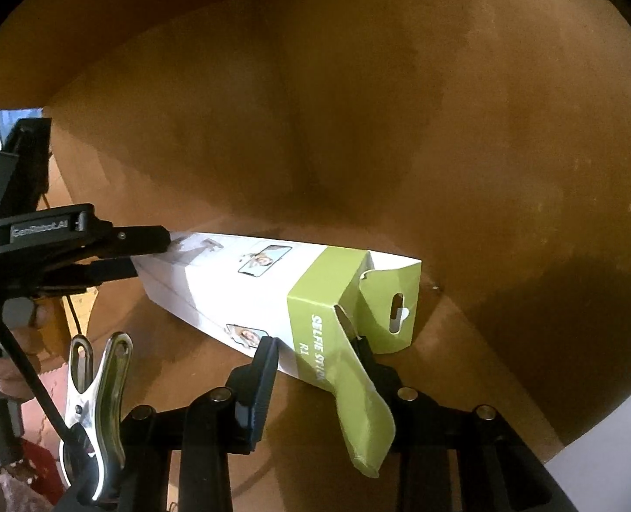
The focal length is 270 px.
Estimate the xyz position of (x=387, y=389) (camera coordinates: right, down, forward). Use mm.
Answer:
(26, 46, 83)

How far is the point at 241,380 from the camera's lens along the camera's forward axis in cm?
8.9

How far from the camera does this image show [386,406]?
72 millimetres

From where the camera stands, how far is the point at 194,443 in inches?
2.17

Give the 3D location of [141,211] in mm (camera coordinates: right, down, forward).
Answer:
(-265, -72, 344)

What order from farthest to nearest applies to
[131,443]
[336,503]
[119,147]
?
[119,147] → [336,503] → [131,443]

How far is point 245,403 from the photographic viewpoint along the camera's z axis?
77 mm

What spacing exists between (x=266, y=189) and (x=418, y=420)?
0.36 metres

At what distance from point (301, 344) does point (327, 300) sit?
29 mm

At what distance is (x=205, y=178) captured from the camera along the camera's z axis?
34.8 centimetres

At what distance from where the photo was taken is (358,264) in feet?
0.41

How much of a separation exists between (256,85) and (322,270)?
11.70 inches

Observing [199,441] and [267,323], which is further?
[267,323]

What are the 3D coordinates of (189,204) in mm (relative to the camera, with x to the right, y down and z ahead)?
(-184, -77, 360)

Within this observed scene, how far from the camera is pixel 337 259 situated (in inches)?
5.17

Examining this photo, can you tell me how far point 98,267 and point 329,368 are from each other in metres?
0.16

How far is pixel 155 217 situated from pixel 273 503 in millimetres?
391

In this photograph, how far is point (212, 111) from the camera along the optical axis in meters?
0.30

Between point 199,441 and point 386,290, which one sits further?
point 386,290

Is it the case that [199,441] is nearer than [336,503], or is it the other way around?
[199,441]

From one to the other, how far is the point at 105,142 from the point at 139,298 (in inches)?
9.69

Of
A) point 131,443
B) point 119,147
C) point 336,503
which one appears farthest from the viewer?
point 119,147

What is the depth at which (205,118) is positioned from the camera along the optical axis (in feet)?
0.99
